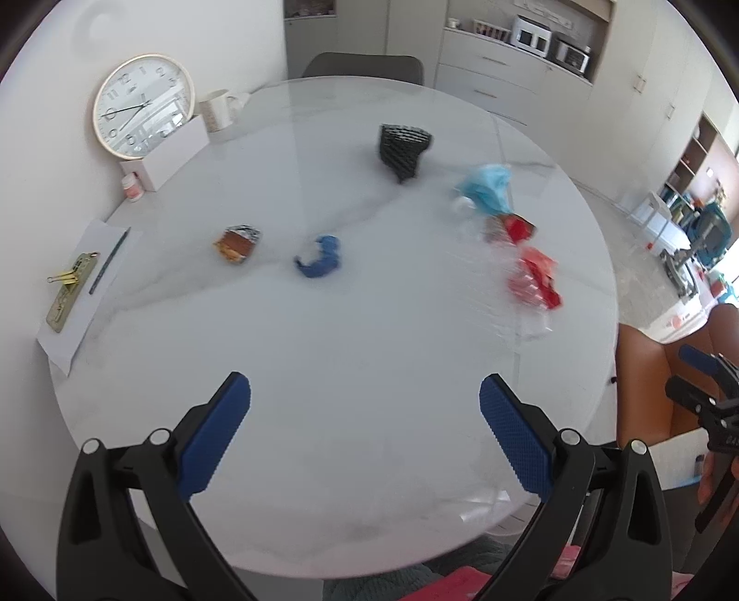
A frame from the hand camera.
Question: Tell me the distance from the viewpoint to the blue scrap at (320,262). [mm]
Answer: 330

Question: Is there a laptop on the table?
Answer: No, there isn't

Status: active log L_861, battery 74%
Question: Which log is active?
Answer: The active log is L_861.

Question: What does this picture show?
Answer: A gripper with blue pads reaches over a white marbled table scattered with crumpled wrappers, with a clock, a mug and a clipboard along the wall side.

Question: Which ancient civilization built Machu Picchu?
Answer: The Inca

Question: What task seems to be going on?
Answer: Clearing litter off a table

